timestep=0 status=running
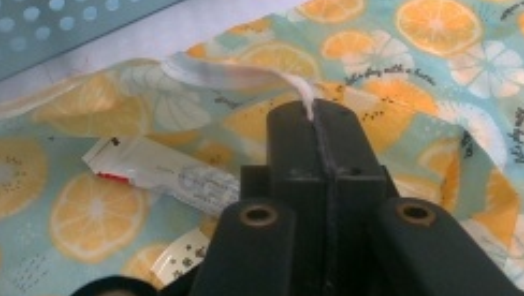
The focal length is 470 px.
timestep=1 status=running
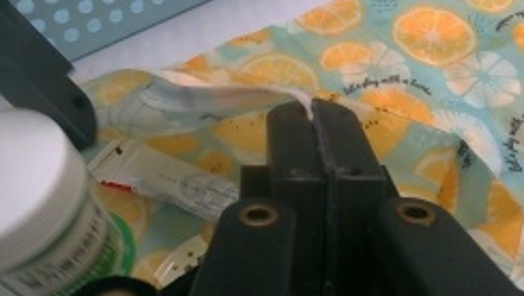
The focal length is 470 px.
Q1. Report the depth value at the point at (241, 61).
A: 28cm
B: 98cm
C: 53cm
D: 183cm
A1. A

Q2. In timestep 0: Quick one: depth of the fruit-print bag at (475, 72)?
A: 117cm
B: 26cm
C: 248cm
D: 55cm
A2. B

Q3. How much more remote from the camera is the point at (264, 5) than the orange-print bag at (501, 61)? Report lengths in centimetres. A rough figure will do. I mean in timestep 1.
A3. 5cm.

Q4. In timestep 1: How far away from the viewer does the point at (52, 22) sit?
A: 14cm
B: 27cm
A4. B

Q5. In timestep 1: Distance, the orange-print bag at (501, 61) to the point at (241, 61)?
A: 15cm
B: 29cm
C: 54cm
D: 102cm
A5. A

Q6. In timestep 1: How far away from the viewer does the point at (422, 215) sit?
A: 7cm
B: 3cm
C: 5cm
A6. A

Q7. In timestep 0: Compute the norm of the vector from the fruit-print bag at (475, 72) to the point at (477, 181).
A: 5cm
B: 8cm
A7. B

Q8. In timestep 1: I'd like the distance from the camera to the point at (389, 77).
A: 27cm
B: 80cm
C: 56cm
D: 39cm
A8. A

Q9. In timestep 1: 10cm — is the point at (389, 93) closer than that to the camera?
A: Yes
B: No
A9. B

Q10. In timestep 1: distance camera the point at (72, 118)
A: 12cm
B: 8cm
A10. A

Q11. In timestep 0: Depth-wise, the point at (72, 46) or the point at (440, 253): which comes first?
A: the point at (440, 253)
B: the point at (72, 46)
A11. A

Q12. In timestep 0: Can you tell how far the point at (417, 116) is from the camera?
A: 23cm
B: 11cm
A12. A

